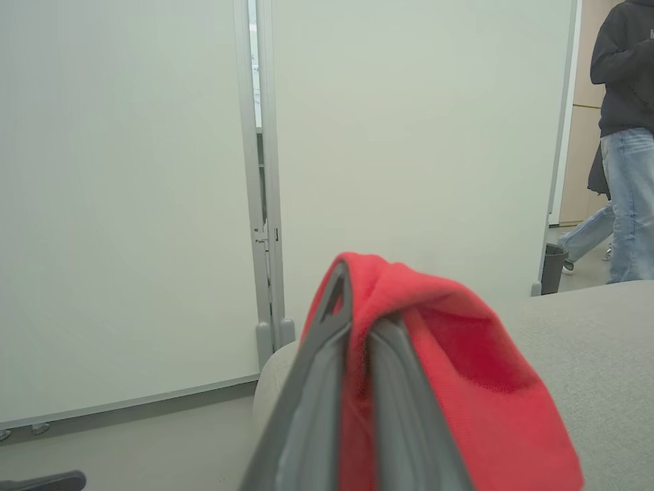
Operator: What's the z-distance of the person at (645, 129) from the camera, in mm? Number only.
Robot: 1267
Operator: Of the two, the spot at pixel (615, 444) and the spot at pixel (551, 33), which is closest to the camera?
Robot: spot at pixel (615, 444)
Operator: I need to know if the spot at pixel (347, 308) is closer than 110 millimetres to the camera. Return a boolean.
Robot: True
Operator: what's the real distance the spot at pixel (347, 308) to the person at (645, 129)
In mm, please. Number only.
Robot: 1834
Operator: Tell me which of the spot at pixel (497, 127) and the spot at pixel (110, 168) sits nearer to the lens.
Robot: spot at pixel (110, 168)
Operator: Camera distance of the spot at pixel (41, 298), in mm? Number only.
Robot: 791
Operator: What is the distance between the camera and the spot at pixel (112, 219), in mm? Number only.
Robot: 797
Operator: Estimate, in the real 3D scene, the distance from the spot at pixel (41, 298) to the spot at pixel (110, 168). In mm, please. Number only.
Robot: 344
